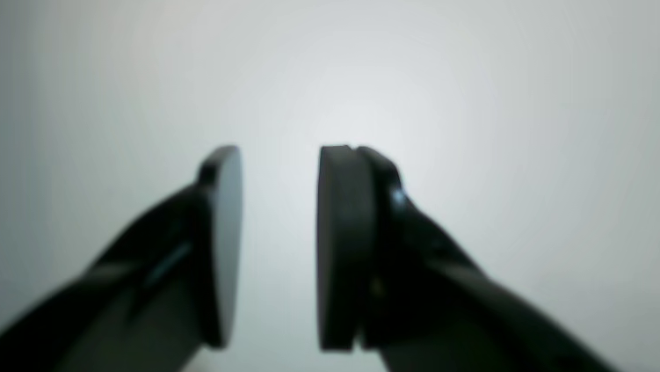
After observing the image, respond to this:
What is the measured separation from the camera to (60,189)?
230 millimetres

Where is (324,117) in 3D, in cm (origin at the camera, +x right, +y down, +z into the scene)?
(-0.4, -3.7, 26.3)

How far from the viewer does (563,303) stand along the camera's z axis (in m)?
0.241

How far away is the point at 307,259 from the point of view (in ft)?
0.764

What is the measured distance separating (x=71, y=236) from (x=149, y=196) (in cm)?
4.2

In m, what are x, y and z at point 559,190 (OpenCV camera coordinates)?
(0.120, 0.003, 0.264)

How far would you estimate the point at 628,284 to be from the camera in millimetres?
249

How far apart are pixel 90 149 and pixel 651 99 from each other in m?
0.315

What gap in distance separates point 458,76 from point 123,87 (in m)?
0.188

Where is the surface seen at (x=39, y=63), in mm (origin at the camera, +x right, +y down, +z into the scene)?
(-161, -68, 253)

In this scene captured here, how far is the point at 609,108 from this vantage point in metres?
0.287

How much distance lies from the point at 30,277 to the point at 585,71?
1.053ft

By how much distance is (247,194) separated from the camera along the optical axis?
0.241 meters

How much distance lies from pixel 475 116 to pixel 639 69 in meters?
0.109

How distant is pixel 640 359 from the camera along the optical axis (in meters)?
0.236

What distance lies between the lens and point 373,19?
0.952 ft

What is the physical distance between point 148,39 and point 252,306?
0.530ft

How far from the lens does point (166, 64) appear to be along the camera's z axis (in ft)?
0.860
